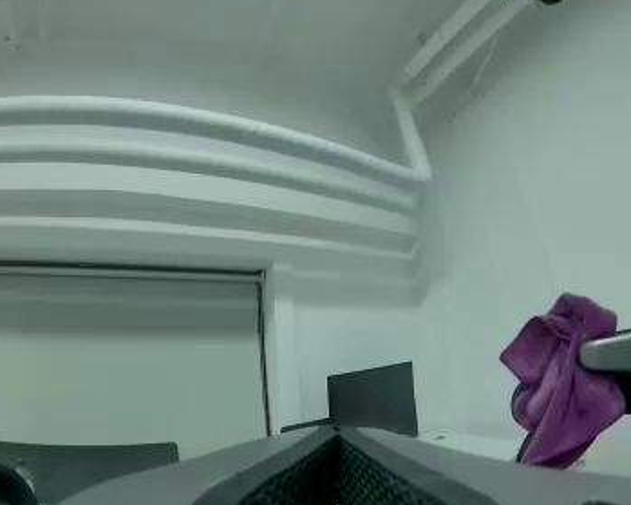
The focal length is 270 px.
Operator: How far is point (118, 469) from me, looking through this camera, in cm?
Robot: It's about 68.4 cm away.
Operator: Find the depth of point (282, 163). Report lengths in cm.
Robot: 148.2 cm.
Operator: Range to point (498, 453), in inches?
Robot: 33.6 in, roughly.
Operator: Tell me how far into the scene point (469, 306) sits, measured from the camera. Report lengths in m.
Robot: I'd estimate 1.476 m.
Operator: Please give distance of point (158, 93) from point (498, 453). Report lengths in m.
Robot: Close to 2.547 m.
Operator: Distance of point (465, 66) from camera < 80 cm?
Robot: nope
